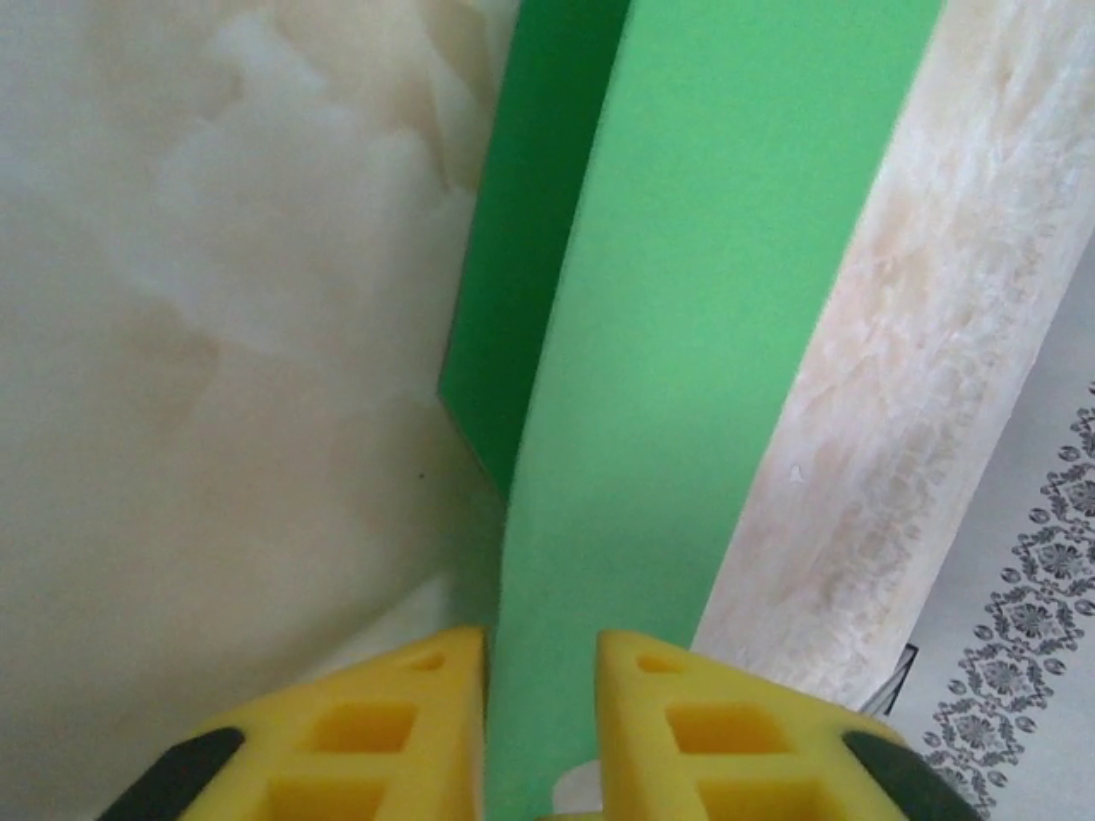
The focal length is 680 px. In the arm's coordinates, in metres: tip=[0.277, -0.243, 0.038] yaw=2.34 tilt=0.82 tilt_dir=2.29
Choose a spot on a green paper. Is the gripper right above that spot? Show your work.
Green paper: at (750, 112)
Going straight down, the gripper lands at: (432, 580)
Gap right in the picture ≈ 0.042 m
Gap up in the picture ≈ 0.068 m
Picture right, in the arm's axes = (cos(yaw), sin(yaw)) = (cos(2.34), sin(2.34)) = (-0.696, 0.718)
Picture up, in the arm's axes = (-sin(yaw), cos(yaw)) = (-0.718, -0.696)
Move = gap right × picture right + gap up × picture up = 0.042 × (-0.696, 0.718) + 0.068 × (-0.718, -0.696) = (-0.078, -0.017) m
Goal = tip + move = (0.277, -0.243) + (-0.078, -0.017) = (0.199, -0.260) m
Distance to move = √((-0.078)² + (-0.017)²) = 0.080 m
Lined up (within 0.02 m)? 0.080 ≥ 0.02, so no
